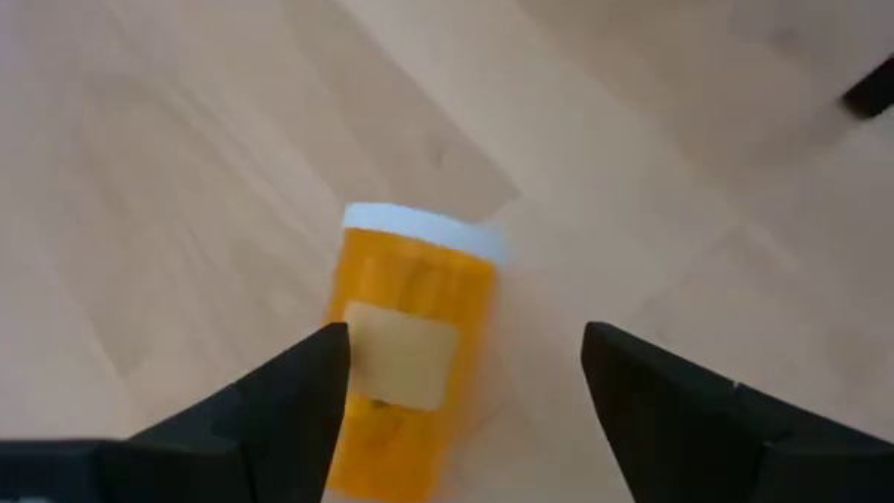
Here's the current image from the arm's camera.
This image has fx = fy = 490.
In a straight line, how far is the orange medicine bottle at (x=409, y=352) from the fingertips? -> about 0.6 inches
